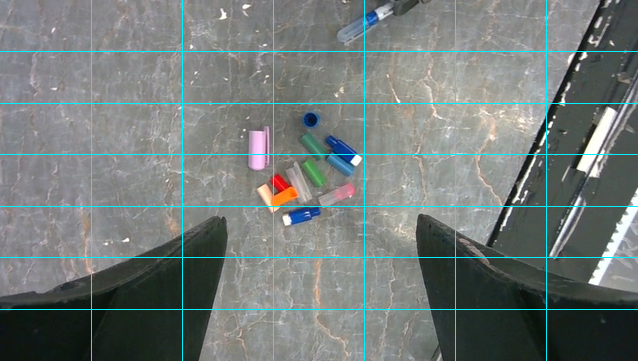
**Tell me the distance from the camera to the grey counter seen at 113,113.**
roughly 34.5 cm

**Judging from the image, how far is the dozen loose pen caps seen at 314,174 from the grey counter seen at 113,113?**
roughly 22.6 cm

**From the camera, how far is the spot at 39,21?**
roughly 33.4 cm

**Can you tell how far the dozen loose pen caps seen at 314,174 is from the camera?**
roughly 34.0 cm

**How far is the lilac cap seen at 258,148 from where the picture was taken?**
roughly 32.6 cm

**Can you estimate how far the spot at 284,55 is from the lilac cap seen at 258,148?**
roughly 10.0 cm

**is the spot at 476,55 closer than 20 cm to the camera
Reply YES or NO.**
NO

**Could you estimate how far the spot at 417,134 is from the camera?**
roughly 34.2 cm

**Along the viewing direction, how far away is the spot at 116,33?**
roughly 33.4 cm

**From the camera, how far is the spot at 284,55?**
roughly 33.4 cm

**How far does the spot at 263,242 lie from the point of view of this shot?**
roughly 36.1 cm

